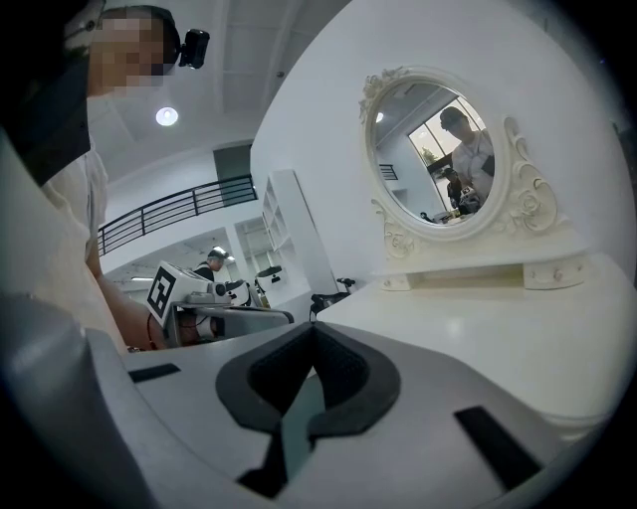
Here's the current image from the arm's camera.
Seen from the camera, which is farther off, the spot at pixel 318,225 or the spot at pixel 380,204? the spot at pixel 318,225
Estimate the distance between the camera and the spot at pixel 441,247. about 1.5 feet
Estimate the camera's range to the spot at pixel 302,183. about 4.4 feet
What's the depth of the spot at pixel 217,189 in this frame? about 11.1 feet
What's the camera depth reading for the spot at pixel 336,276? about 4.3 feet
